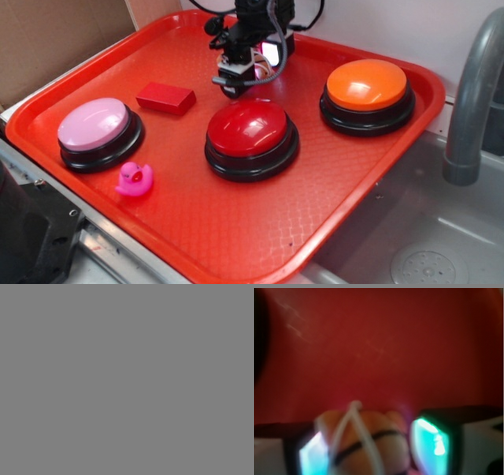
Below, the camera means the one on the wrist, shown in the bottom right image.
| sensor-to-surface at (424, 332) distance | 7.0 cm |
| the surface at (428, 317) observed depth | 7.0 cm |
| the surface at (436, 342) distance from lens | 7.1 cm |
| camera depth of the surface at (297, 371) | 6.9 cm |
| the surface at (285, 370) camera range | 6.9 cm |
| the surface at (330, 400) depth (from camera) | 7.0 cm |
